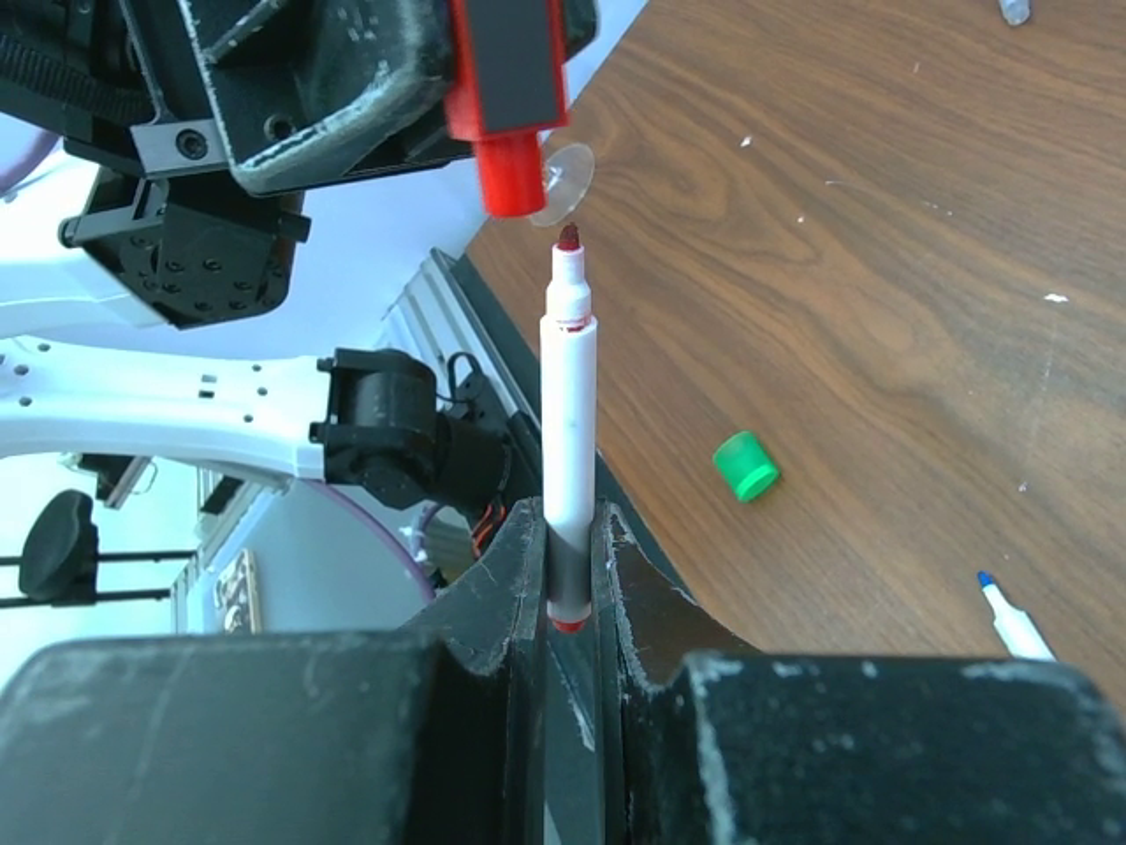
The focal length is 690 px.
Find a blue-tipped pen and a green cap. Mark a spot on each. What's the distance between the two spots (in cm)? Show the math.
Blue-tipped pen: pixel (1014, 618), depth ≈ 27.7 cm
Green cap: pixel (746, 469), depth ≈ 37.1 cm
Gap across the image ≈ 10.3 cm
Depth gap = 37.1 - 27.7 = 9.4 cm
Straight-line distance = sqrt(gap across the image^2 + depth gap^2) = sqrt(10.3^2 + 9.4^2) = 13.9 cm
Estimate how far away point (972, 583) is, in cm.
29.5
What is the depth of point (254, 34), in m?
0.118
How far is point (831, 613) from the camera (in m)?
0.333
